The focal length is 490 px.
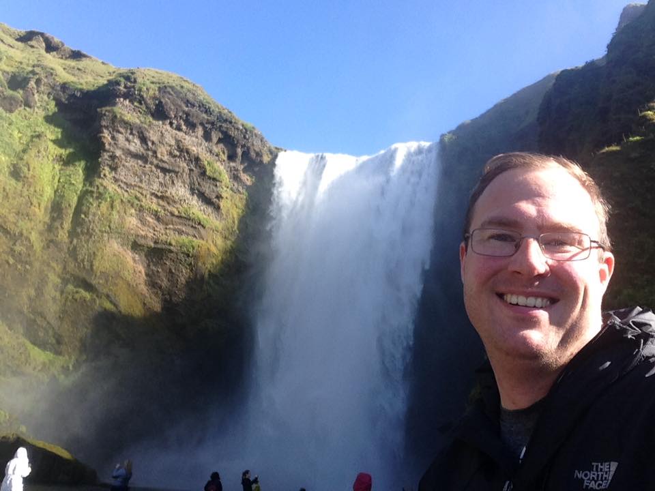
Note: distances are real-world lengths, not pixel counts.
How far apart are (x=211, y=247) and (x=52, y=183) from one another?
8.23 meters

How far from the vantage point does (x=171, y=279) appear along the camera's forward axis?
24.4 meters

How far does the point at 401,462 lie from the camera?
21.5m

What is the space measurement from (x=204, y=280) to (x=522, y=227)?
81.0ft

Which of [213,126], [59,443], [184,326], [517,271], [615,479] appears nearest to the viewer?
[615,479]

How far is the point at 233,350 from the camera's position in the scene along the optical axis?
2584 cm

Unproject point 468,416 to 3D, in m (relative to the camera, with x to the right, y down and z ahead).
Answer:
(0.48, 0.59, 1.68)

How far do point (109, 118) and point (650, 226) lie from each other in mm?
24478

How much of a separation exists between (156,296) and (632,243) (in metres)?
19.9

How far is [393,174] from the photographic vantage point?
27.9 metres

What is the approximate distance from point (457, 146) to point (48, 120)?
22241 mm

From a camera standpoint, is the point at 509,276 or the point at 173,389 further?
the point at 173,389

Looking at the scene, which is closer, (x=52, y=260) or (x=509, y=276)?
(x=509, y=276)

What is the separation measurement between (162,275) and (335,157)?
44.0 feet

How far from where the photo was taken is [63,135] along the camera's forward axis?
25781 millimetres

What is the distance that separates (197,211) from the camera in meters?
26.6

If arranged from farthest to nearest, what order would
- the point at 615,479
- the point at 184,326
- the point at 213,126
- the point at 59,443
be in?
the point at 213,126 → the point at 184,326 → the point at 59,443 → the point at 615,479

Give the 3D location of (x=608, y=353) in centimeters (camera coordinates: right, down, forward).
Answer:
(75, 29, 130)

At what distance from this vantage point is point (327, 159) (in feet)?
103

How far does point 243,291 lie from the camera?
26.6 metres

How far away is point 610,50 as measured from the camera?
20000 mm

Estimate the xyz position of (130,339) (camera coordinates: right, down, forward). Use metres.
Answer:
(-9.07, 4.35, 22.55)
